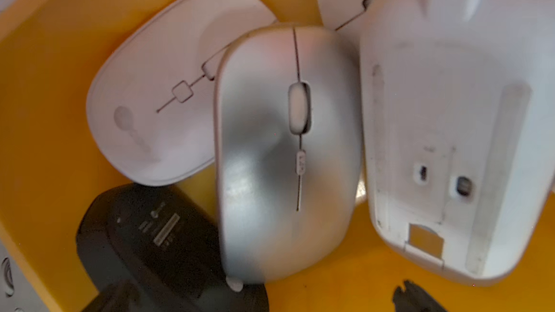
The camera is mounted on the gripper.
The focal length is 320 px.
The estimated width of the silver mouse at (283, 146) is 0.05 metres.
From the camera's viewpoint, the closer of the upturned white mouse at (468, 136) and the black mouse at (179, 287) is the upturned white mouse.
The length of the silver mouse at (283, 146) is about 0.10 metres.
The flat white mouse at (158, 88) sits 0.13 metres from the camera.
